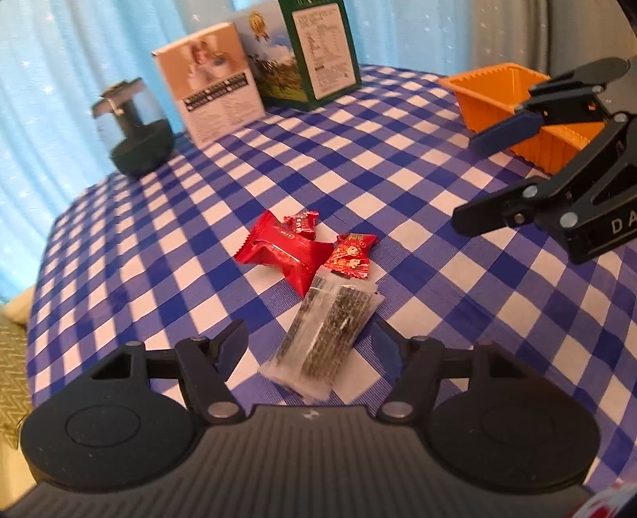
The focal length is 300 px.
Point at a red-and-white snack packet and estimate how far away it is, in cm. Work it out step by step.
Location: (270, 243)
Edges: (249, 233), (316, 270)
Size in the image = sqrt((316 - 249)^2 + (270 - 233)^2) = 77 px
Real size ≈ 6.0 cm
Distance from the camera = focal length * real size / size in the image = 300 * 6.0 / 77 = 23.4 cm
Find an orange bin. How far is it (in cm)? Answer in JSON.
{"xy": [489, 92], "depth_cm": 32.2}
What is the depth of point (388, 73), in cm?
51.2
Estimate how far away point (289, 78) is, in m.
0.416
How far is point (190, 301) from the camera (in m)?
0.237
